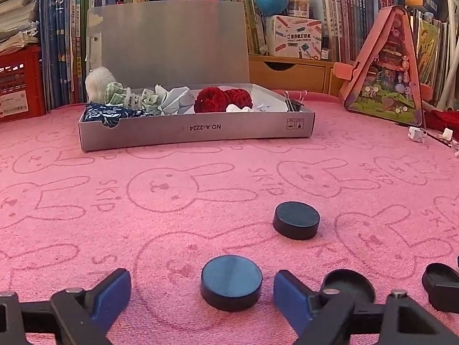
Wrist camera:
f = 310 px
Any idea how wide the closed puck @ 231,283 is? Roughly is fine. 3 cm
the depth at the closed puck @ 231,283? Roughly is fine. 16 cm
